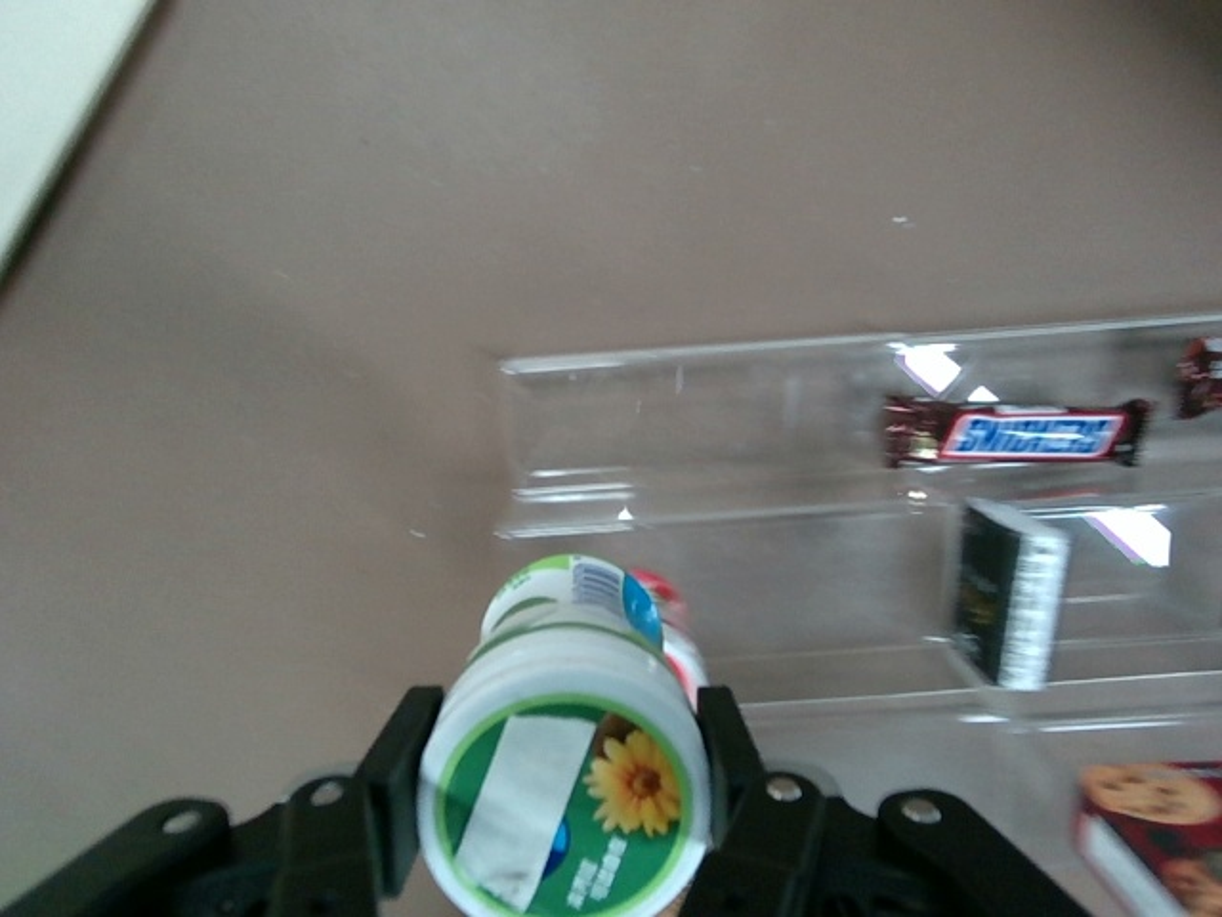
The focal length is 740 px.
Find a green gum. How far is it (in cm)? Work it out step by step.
Location: (564, 772)
Edges: (430, 735), (701, 735)
Apparent size = 701 - 430 = 271 px
Actual size ≈ 4.8 cm
Depth = focal length * actual size / apparent size = 740 * 4.8 / 271 = 13.1 cm
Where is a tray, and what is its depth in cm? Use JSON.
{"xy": [48, 98], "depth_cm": 41.5}
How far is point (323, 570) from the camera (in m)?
0.467
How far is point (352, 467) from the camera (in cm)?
45.5
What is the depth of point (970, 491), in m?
0.436
